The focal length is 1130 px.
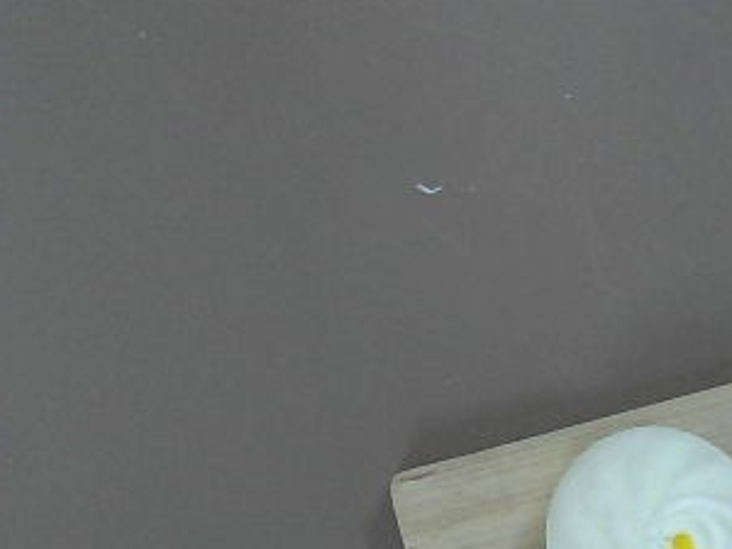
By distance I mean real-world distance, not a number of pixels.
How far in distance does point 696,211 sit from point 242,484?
161mm

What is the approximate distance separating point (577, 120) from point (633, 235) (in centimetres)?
4.0

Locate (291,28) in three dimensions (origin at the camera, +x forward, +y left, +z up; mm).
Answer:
(359, 23, 78)

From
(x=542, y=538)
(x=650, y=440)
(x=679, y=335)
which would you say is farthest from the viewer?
(x=679, y=335)

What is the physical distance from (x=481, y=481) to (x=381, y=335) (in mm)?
54

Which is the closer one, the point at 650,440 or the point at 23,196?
the point at 650,440

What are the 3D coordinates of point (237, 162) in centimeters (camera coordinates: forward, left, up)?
(35.5, 4.0, 3.5)

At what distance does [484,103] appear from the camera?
0.353 m

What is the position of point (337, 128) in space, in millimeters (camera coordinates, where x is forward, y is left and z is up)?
(354, 9, 46)

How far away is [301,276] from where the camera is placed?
34.9 centimetres

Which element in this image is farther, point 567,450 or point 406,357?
point 406,357

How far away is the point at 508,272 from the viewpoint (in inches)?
13.62

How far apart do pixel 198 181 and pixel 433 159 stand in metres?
0.073

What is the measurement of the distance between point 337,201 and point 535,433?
0.305 feet

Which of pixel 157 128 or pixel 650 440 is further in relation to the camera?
pixel 157 128

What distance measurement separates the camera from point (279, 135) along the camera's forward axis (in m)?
0.355

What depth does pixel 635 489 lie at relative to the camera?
0.942ft

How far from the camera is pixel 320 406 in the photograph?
34.4 cm

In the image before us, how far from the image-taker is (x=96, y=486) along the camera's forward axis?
345 millimetres

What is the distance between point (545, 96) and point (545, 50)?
0.59 inches

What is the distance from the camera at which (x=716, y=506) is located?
285 millimetres

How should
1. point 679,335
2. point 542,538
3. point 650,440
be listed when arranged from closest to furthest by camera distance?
point 650,440, point 542,538, point 679,335

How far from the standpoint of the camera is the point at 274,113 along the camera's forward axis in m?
0.356
